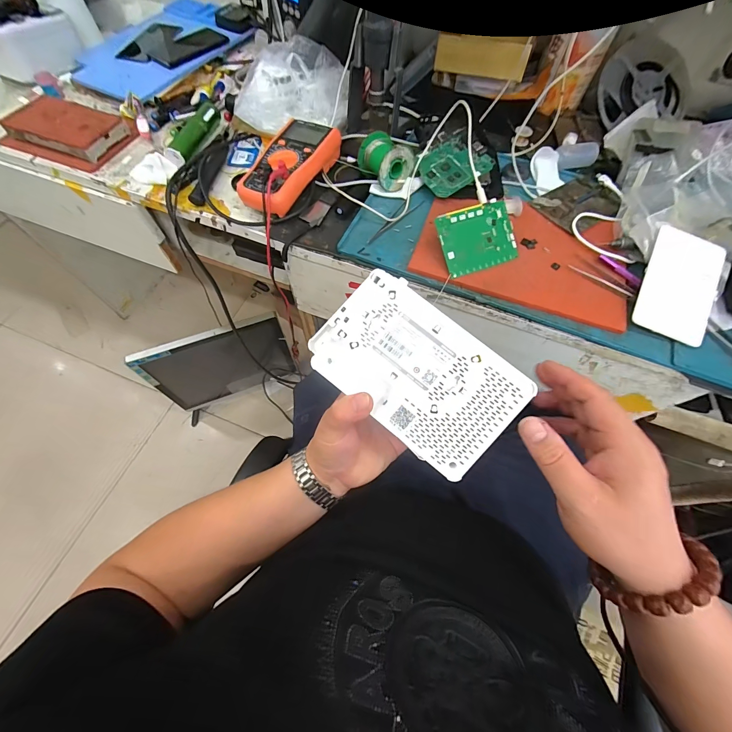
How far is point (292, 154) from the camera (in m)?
0.48
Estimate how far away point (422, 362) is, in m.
0.27
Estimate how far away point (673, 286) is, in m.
0.41
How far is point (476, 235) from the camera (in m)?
0.44
